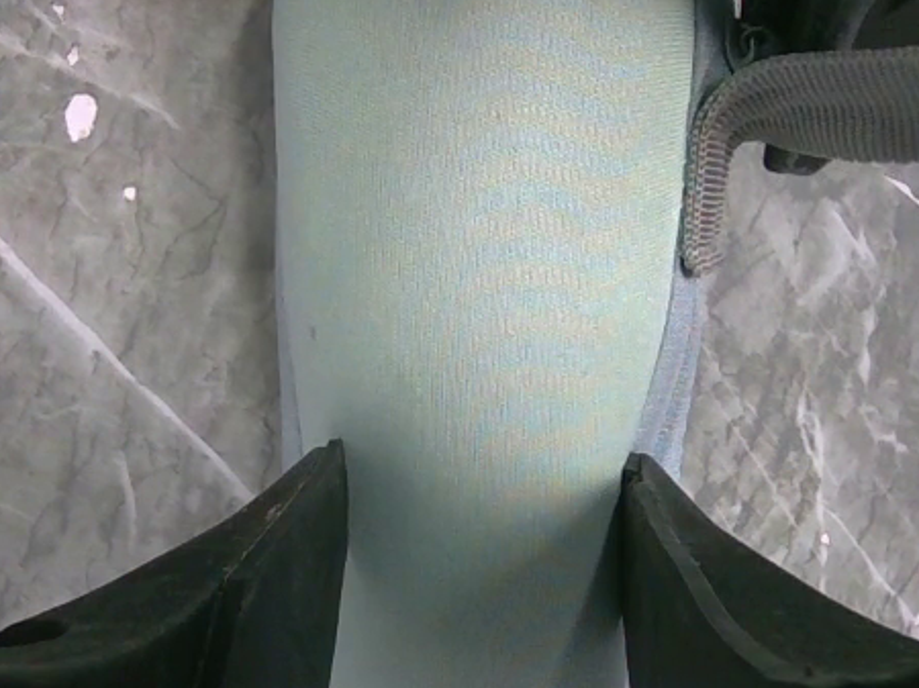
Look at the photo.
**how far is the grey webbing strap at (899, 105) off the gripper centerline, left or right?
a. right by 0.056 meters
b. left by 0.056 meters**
a

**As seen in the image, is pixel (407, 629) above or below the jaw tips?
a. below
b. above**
a

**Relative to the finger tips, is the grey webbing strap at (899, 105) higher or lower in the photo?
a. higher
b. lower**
a

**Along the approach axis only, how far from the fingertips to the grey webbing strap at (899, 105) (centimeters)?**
1.9 centimeters

